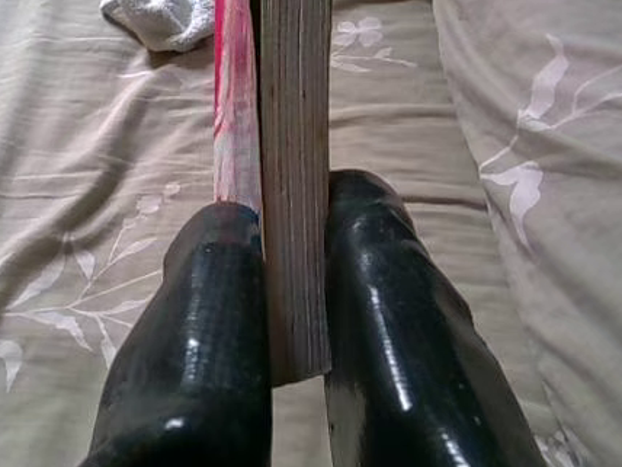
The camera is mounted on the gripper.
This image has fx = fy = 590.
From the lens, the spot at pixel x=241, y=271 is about 7.1 cm away.
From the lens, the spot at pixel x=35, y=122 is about 42.4 cm away.
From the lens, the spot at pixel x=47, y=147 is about 41.3 cm away.
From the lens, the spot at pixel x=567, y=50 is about 35.4 cm away.
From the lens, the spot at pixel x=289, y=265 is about 8.4 cm away.
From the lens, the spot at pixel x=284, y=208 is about 8.3 cm away.
